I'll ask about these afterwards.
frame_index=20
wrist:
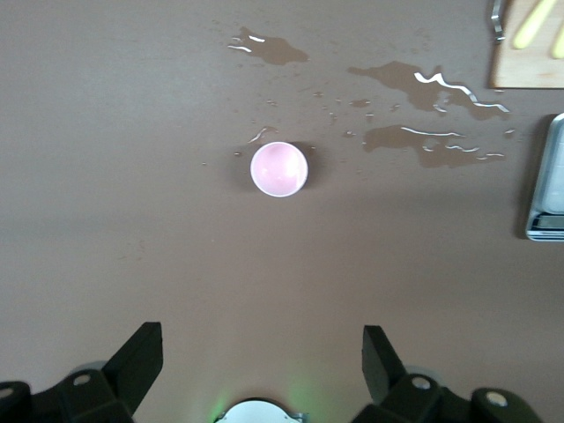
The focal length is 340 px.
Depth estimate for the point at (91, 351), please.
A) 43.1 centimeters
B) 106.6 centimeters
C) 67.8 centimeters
C) 67.8 centimeters

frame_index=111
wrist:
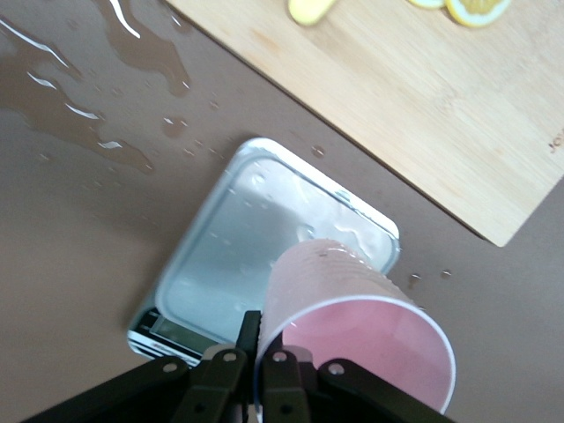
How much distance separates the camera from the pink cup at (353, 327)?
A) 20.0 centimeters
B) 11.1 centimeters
A) 20.0 centimeters

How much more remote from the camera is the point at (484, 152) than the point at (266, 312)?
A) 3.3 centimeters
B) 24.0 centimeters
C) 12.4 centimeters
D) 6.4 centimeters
C) 12.4 centimeters

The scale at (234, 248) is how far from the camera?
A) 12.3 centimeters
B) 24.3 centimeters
B) 24.3 centimeters

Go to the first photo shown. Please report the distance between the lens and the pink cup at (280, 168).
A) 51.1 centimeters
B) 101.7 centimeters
A) 51.1 centimeters

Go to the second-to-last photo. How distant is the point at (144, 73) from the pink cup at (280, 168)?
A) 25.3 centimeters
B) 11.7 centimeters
A) 25.3 centimeters

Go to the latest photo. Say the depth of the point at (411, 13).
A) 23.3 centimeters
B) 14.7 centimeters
A) 23.3 centimeters

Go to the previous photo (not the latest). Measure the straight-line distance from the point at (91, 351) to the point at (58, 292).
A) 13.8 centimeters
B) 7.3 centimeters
A) 13.8 centimeters

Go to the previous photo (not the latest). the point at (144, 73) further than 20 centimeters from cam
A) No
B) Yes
B) Yes

